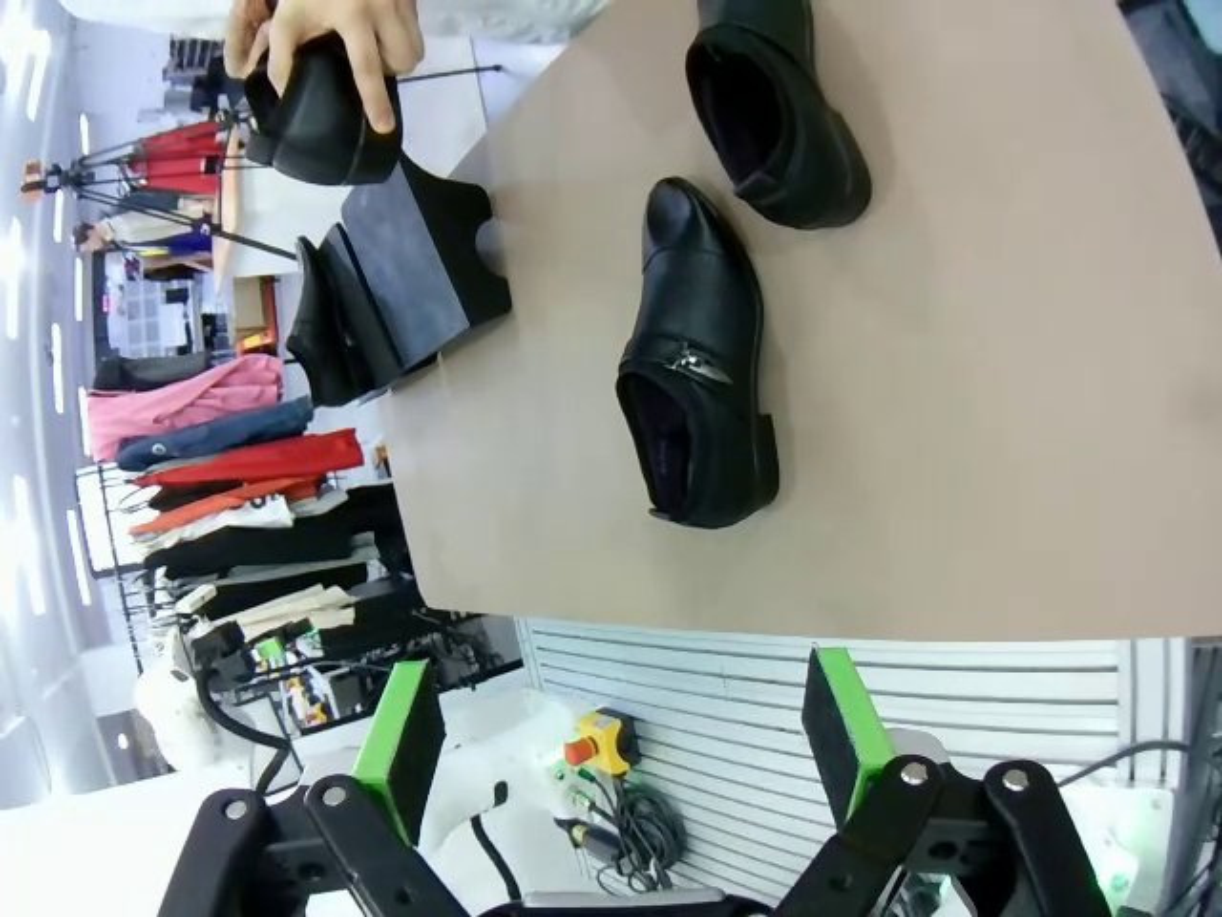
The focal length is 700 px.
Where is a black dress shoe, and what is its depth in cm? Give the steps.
Location: (690, 371)
Edges: (623, 360), (758, 347)
Size in pixels = √((758 - 623)² + (360 - 347)²) = 136 px
Real size ≈ 10.0 cm
Distance from the camera = focal length · real size / size in pixels = 700 · 10.0 / 136 = 51.5 cm
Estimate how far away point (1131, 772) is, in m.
0.420
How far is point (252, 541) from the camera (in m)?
1.913
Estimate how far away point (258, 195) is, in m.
2.852
